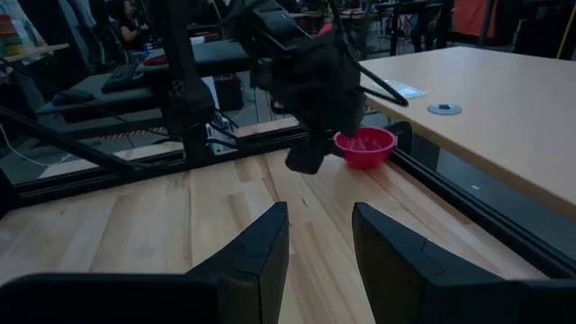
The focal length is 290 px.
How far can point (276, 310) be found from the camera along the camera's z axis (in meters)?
0.08

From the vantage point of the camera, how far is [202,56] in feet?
3.71

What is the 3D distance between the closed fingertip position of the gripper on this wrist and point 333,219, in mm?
343

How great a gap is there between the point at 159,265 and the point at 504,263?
0.43 m

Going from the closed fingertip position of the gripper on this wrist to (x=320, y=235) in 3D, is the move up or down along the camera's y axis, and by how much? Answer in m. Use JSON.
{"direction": "down", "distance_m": 0.083}

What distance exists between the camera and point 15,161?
2507mm

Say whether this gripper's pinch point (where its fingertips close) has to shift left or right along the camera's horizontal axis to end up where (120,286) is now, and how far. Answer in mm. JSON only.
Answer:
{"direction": "left", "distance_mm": 31}

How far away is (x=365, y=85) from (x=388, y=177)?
0.50 m

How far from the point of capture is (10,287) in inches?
1.40

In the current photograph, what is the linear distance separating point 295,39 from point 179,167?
1.229 feet

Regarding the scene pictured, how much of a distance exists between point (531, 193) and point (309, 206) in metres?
0.33

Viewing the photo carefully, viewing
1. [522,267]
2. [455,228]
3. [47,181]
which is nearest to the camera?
[522,267]

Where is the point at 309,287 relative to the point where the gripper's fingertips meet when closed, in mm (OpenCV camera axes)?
(11, 126, 230)

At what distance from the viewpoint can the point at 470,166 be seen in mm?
527

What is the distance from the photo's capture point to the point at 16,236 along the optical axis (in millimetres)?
478

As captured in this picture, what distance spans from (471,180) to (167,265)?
0.49 metres

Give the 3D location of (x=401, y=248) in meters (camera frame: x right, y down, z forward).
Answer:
(0.026, 0.020, 0.069)

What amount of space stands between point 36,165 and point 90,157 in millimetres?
2566

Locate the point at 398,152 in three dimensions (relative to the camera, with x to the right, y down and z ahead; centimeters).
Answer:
(21.4, -2.1, 58.3)

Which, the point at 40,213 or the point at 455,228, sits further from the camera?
the point at 40,213

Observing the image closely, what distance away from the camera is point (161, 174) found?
0.61m

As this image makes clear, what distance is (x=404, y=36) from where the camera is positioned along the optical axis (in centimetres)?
427.8

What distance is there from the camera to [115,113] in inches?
37.05

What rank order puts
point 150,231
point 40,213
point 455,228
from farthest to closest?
1. point 40,213
2. point 150,231
3. point 455,228

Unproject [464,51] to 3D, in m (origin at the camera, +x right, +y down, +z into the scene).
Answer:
(0.752, -0.483, 1.255)

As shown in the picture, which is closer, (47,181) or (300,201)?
(300,201)

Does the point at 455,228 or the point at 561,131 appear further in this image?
the point at 561,131
